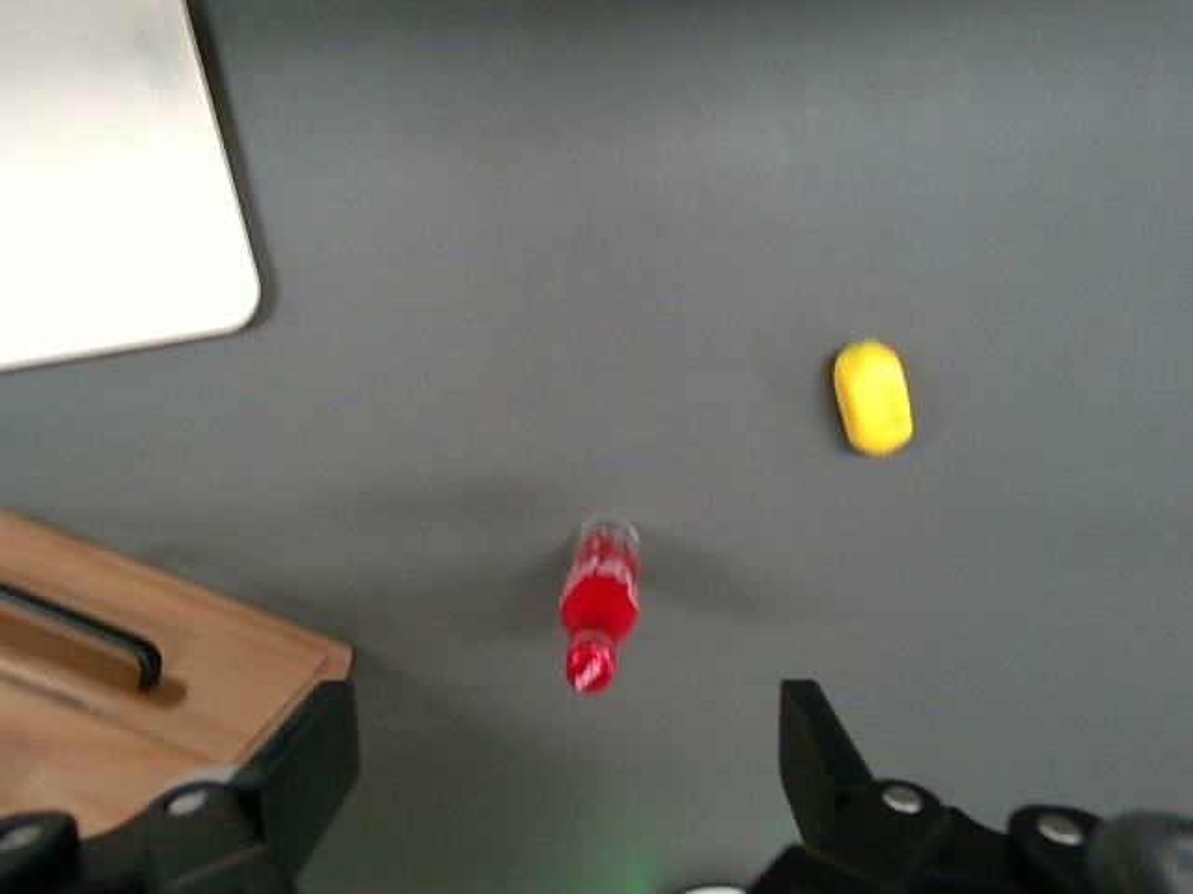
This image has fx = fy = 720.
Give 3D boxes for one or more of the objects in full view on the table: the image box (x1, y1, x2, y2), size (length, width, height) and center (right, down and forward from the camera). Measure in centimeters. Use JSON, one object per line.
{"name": "red bottle", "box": [559, 516, 639, 695], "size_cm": [4.8, 4.4, 18.1], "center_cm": [0.3, 9.7, 49.7]}
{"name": "yellow block", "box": [833, 341, 913, 454], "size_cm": [7.9, 4.5, 5.1], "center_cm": [19.4, -3.8, 51.6]}

